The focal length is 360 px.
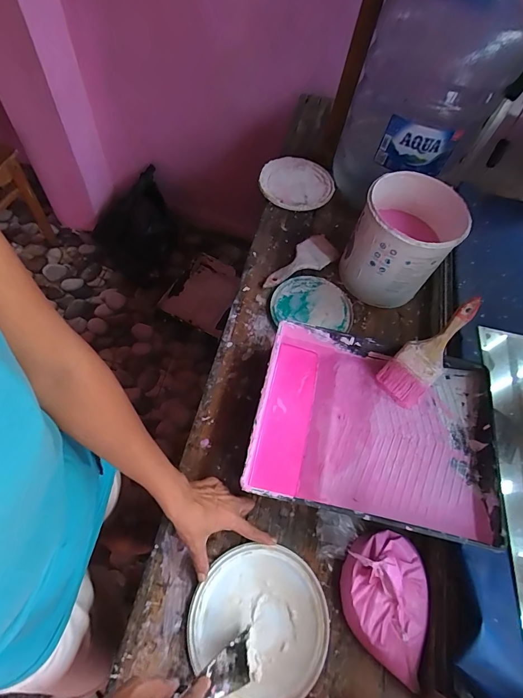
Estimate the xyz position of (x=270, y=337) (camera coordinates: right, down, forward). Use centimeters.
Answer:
(1.7, -2.2, 68.4)

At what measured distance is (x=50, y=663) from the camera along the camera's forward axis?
45.8cm

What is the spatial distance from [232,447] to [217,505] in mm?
119

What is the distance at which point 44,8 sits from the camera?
1148 mm

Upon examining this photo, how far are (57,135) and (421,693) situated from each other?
5.582 ft

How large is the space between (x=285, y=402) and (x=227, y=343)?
154 millimetres

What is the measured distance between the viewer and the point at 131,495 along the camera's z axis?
115.2 centimetres

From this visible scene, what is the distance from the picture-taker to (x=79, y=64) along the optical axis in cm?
127.8

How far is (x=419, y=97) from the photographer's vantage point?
667 millimetres

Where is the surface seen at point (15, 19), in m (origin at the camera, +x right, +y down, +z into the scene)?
(-0.676, -0.905, 1.000)

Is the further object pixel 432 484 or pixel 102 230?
pixel 102 230

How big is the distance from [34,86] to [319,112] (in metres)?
0.897

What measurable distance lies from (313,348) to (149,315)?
1092 mm

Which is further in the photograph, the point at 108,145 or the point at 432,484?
the point at 108,145

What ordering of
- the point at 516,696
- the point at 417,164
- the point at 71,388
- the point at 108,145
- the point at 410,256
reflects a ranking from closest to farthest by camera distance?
the point at 71,388 → the point at 516,696 → the point at 410,256 → the point at 417,164 → the point at 108,145

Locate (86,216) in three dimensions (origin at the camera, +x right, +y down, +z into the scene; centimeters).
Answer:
(-74.5, -56.2, 154.4)

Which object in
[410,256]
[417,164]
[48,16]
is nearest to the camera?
[410,256]

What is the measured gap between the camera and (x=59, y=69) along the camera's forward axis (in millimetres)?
1273

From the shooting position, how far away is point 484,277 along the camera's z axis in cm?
76.4

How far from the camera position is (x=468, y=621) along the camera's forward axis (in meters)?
0.458

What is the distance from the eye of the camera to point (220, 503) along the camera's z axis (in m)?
0.475

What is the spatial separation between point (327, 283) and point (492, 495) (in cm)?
45.6

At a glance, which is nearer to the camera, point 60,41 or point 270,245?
point 270,245
